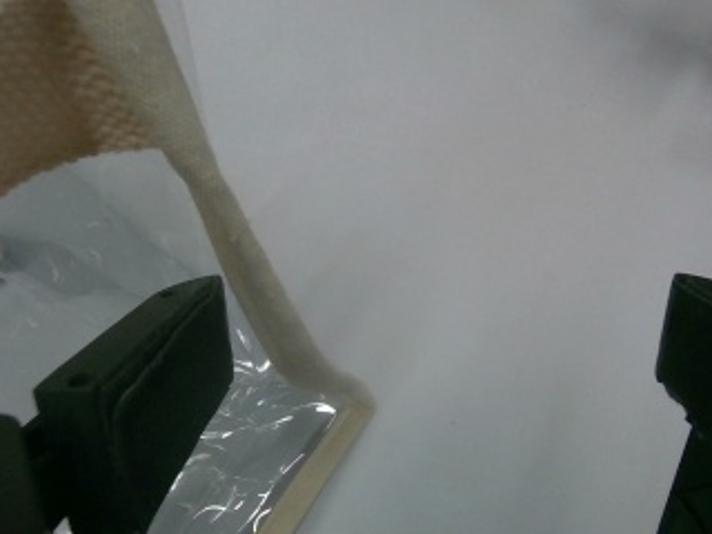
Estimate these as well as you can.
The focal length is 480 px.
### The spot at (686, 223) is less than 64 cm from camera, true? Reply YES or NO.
YES.

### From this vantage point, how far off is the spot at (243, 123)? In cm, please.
26.9 cm.

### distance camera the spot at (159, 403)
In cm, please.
7.0 cm.

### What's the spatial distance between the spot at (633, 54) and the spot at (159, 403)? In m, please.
0.420 m.

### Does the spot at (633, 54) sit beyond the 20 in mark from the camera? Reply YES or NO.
NO.

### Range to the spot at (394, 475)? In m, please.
0.201 m.

